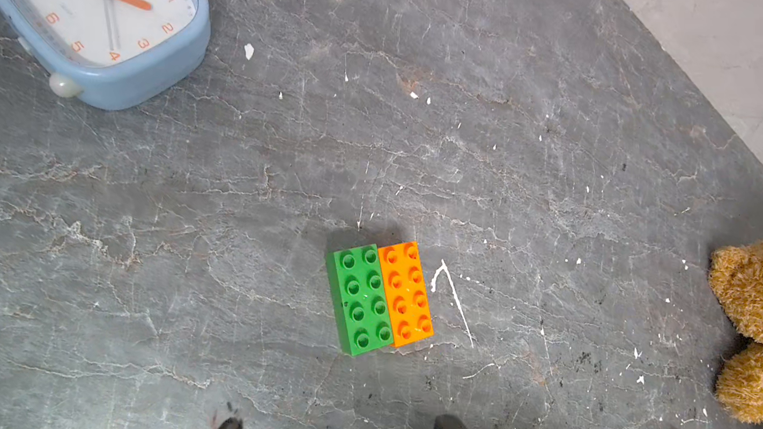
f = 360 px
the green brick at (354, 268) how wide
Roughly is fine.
~34 millimetres
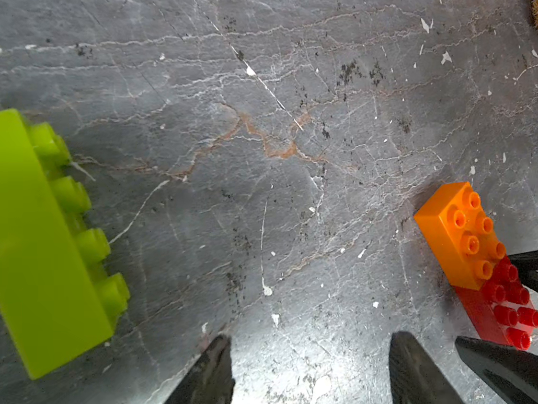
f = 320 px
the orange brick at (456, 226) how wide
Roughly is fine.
~38 millimetres
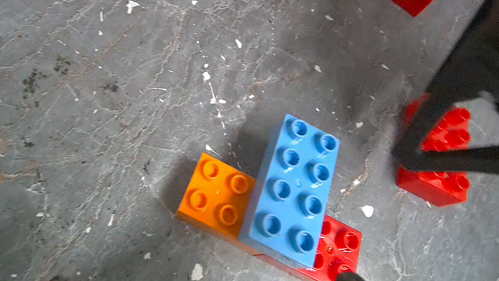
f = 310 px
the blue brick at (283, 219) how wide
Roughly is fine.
~34 millimetres
